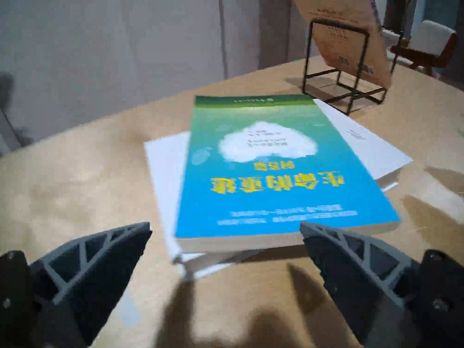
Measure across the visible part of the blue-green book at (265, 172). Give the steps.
Real size ≈ 16.8 cm
Opposite edges: (184, 174), (367, 171)
Size in the image = √((367 - 184)² + (174 - 171)²) = 183 px
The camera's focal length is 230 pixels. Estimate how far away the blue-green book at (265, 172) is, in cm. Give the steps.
Distance from the camera = focal length × real size / size in the image = 230 × 16.8 / 183 = 21.1 cm
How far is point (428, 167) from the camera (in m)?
0.276
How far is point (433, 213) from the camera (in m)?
0.220
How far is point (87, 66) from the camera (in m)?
1.151
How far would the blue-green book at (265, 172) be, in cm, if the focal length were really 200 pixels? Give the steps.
Distance from the camera = focal length × real size / size in the image = 200 × 16.8 / 183 = 18.4 cm
